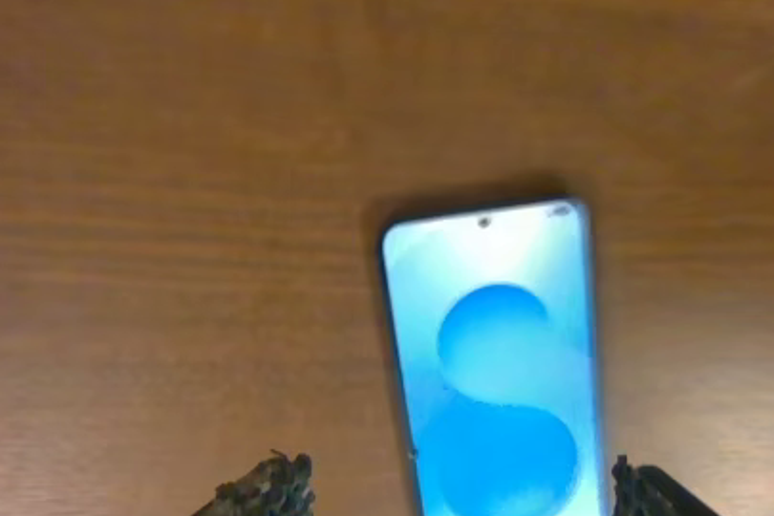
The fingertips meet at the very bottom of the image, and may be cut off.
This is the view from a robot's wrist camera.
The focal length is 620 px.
whats the distance gripper tips -> the phone @ x=488, y=266
No need to be exact.
=> About 120 mm.
